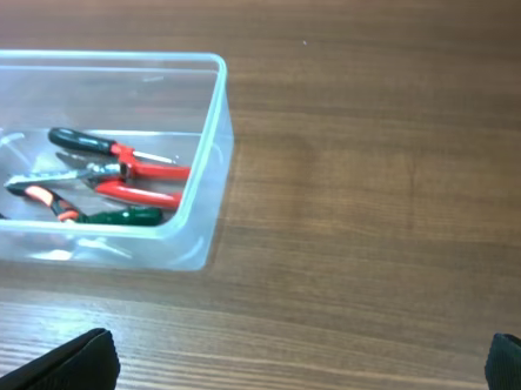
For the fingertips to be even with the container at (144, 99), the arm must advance 33.1 cm.
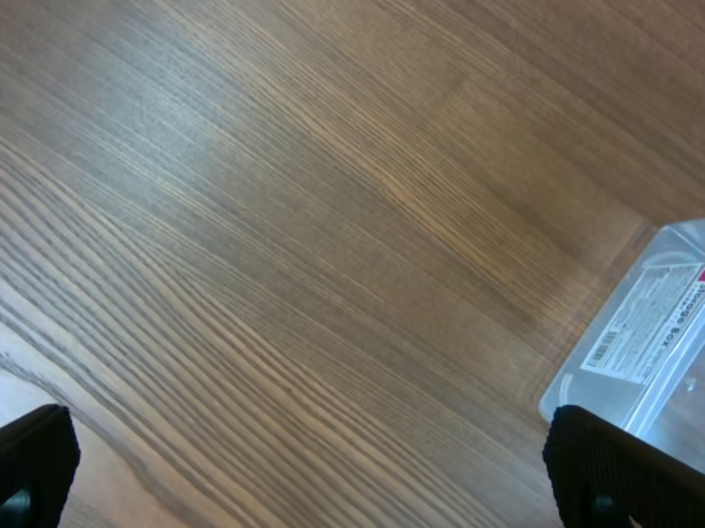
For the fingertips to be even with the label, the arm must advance 16.3 cm.
